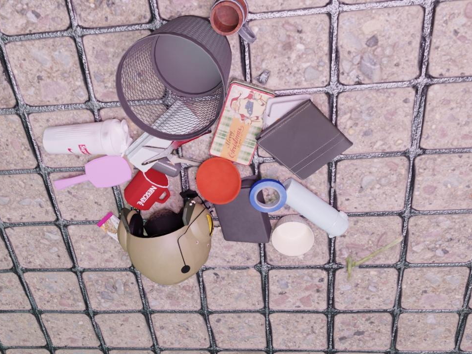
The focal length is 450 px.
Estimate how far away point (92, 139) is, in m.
1.114
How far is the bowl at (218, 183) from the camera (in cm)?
116.0
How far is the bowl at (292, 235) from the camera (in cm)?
125.3
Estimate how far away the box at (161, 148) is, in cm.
112.7
